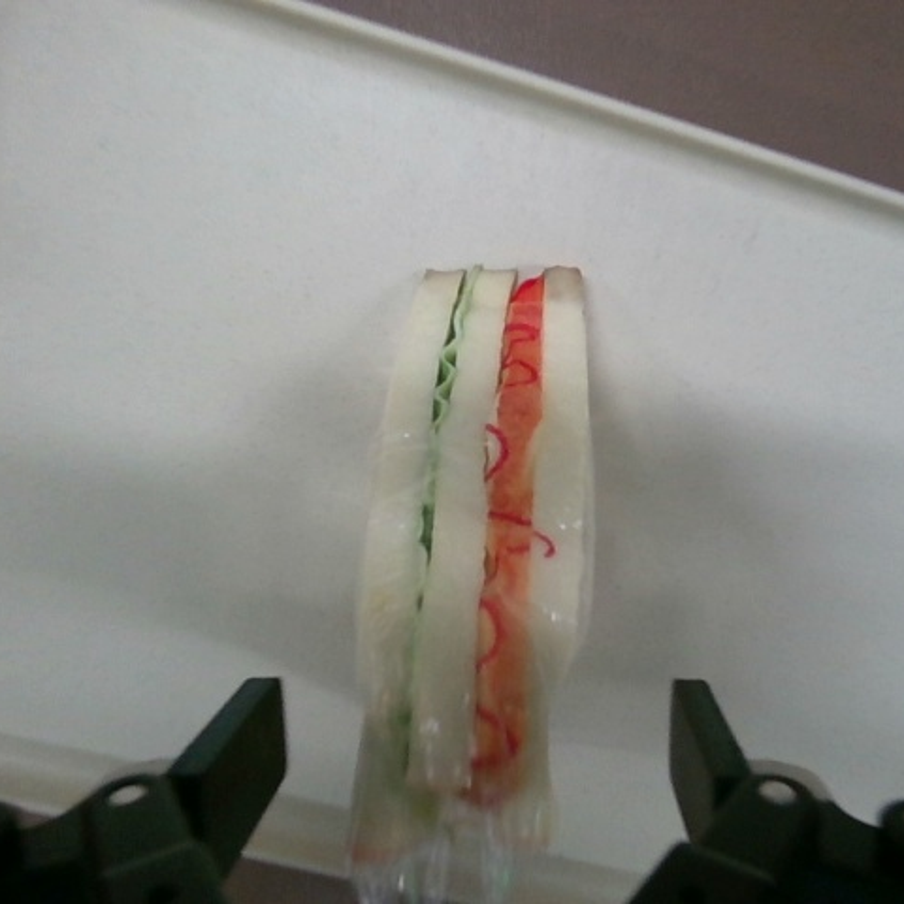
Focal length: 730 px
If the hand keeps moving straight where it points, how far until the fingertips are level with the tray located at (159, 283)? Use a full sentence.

Projected onto the approach axis, the distance from the fingertips to the tray located at (159, 283) comes to 7cm.

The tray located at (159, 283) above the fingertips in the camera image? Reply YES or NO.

YES.

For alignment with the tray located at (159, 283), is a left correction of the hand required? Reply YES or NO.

YES

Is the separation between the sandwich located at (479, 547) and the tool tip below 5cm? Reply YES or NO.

YES

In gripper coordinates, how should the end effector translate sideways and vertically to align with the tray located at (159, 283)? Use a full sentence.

The in-plane displacement from the gripper axis to the tray located at (159, 283) amounts to 10cm left and 10cm up.

